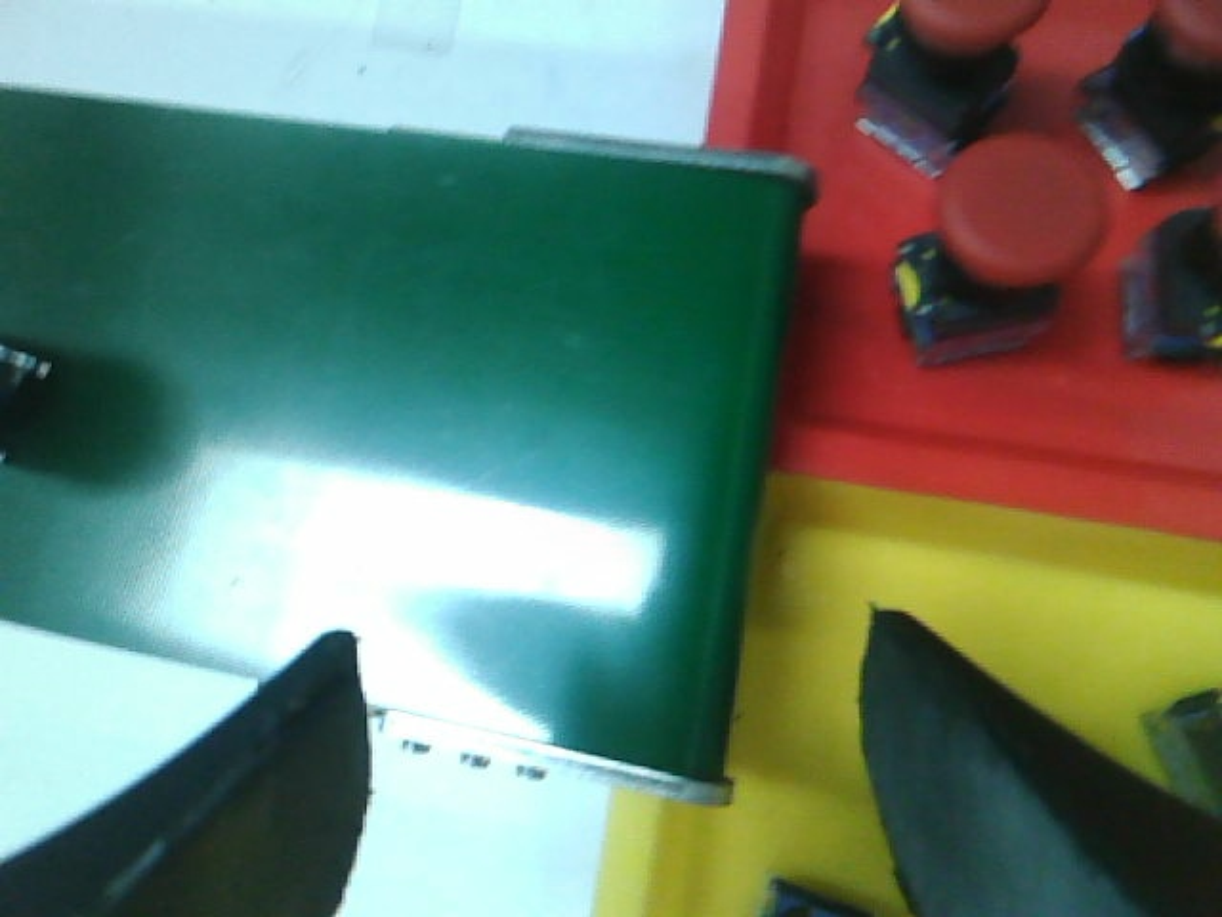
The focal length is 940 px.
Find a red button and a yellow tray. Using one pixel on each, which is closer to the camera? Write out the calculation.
Red button: at (1020, 205), depth ≈ 21.7 cm
Yellow tray: at (1096, 619), depth ≈ 26.8 cm
Depths: 21.7 < 26.8
Closer to the camera: red button
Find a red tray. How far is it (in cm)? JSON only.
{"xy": [1066, 428], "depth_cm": 27.6}
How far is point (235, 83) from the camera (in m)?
0.339
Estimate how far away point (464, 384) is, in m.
0.235
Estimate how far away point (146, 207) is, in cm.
25.4
